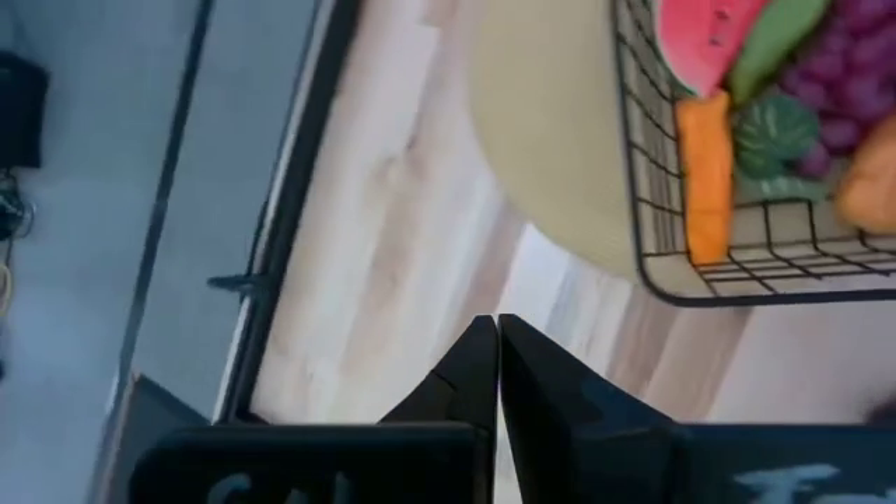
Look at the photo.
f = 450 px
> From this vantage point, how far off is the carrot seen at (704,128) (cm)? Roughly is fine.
That's 30 cm.
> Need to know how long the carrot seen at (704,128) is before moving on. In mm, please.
close to 108 mm
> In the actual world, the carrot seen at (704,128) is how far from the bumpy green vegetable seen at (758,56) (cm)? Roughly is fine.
The distance is about 5 cm.
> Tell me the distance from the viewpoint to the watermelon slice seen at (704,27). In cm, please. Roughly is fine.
Depth: 28 cm.
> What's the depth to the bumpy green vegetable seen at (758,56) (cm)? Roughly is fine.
It's about 28 cm away.
